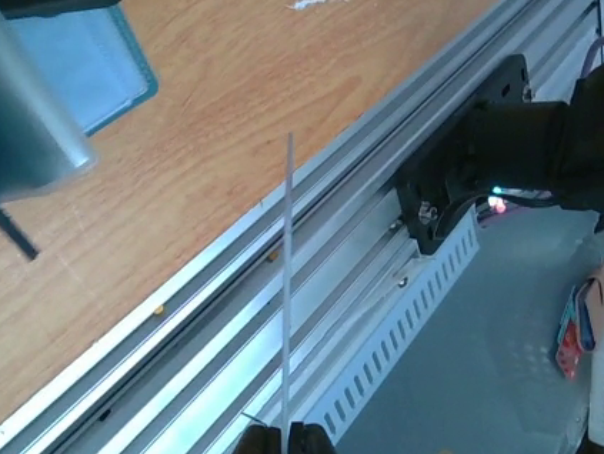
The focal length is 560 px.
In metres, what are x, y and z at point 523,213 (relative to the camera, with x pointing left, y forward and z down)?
(-0.208, 0.534, -0.012)

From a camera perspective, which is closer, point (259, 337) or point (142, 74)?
point (142, 74)

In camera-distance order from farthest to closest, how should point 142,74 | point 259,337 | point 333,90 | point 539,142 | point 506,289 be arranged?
1. point 506,289
2. point 539,142
3. point 333,90
4. point 259,337
5. point 142,74

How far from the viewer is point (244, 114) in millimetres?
275

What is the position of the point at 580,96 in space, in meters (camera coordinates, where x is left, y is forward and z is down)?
(-0.177, 0.364, -0.083)

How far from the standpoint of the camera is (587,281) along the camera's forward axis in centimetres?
67.5

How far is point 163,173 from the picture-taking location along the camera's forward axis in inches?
9.58

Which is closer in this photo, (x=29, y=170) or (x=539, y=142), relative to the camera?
(x=29, y=170)

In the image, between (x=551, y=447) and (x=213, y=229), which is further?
(x=551, y=447)

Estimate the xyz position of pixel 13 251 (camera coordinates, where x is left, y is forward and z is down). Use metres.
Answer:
(0.105, 0.199, 0.009)

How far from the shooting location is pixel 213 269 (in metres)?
0.274

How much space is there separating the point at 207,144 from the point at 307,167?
0.072m

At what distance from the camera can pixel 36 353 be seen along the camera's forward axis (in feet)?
0.687

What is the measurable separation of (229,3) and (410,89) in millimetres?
159

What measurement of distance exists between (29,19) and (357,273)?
0.231m

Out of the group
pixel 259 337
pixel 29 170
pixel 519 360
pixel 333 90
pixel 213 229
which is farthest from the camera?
pixel 519 360

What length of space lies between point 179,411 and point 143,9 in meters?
0.180

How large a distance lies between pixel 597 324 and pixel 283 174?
21.43 inches

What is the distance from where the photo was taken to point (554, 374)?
0.647 metres

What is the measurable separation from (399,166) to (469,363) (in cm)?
20.4

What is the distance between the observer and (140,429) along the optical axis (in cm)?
24.6

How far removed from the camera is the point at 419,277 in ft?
1.314

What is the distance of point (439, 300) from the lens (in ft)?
1.397
